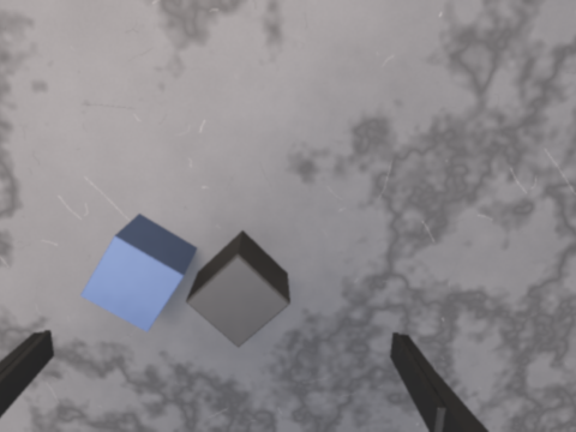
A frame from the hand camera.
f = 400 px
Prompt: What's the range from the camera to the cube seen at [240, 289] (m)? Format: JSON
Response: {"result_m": 0.151}

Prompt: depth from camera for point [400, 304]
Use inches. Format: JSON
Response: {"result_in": 7.4}

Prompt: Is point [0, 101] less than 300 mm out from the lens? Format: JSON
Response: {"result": true}

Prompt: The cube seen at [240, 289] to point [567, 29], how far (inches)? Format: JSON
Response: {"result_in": 6.3}

